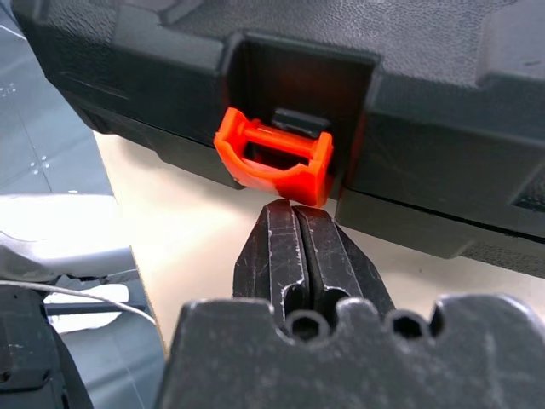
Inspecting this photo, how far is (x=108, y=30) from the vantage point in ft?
0.299

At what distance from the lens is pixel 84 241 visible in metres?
0.315

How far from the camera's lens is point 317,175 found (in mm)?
74

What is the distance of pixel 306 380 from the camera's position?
4.1 cm

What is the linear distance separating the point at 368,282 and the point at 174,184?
120mm

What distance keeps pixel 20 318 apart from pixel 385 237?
0.289 m

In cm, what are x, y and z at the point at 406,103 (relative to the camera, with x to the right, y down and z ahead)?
(2.7, -2.0, 6.6)

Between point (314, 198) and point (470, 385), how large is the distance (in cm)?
5.2

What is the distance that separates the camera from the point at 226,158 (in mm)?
79

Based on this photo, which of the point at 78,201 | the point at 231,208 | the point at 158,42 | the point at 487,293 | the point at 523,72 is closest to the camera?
the point at 523,72

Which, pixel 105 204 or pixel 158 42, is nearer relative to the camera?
pixel 158 42

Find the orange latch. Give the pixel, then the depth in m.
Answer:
(277, 163), 0.087 m

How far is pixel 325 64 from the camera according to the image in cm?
7.2

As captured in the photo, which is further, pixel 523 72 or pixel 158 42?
pixel 158 42

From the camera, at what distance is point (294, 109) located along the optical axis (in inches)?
3.32

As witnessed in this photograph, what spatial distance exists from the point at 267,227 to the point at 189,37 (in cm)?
4.9

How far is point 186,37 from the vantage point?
0.081 meters

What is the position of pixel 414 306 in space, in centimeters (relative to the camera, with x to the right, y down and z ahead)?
(5.0, 3.5, 11.5)
